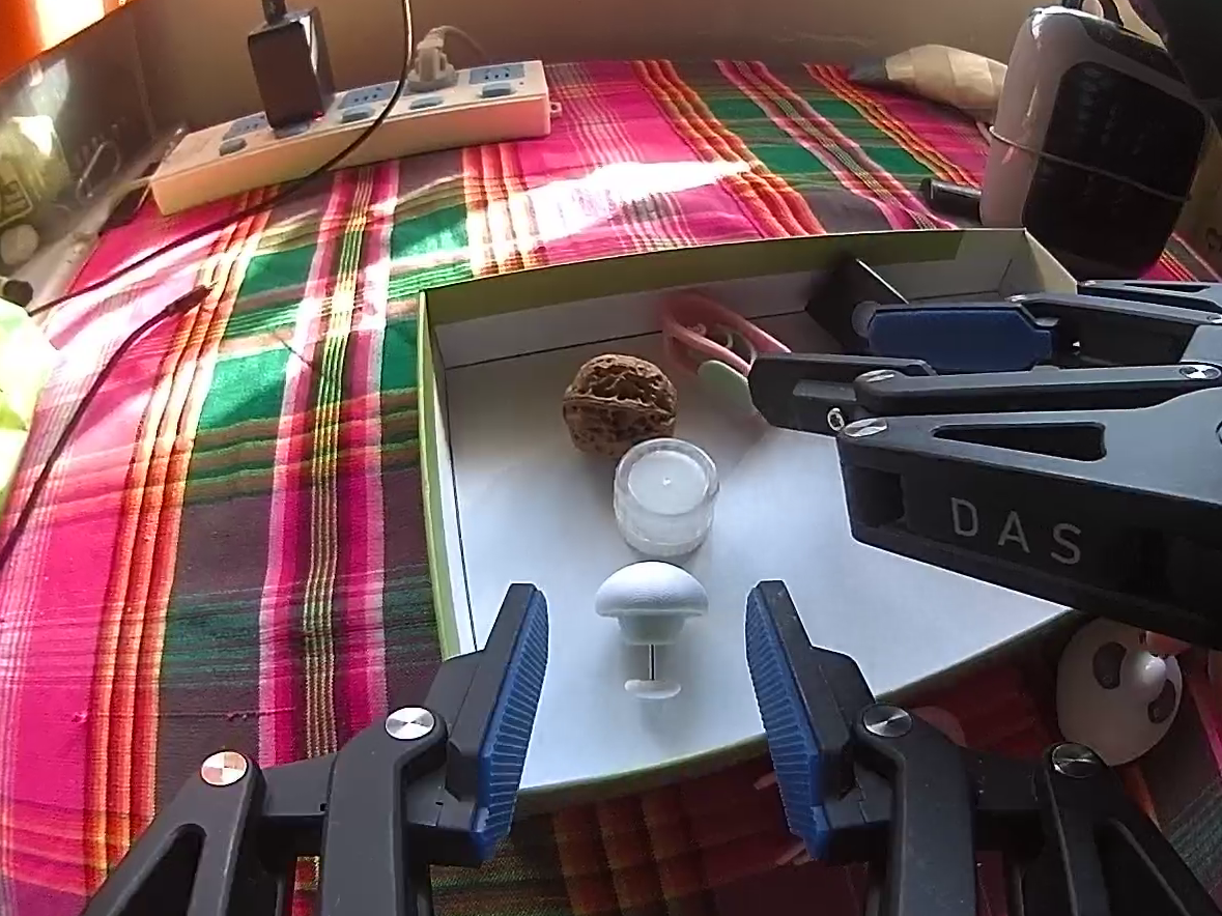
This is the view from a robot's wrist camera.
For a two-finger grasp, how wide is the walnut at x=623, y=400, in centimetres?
3.1cm
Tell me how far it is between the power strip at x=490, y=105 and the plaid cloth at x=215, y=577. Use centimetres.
27.5cm
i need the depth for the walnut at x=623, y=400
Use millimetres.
169mm
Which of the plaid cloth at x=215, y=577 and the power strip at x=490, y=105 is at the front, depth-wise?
The plaid cloth
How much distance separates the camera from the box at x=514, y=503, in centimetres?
17.6cm
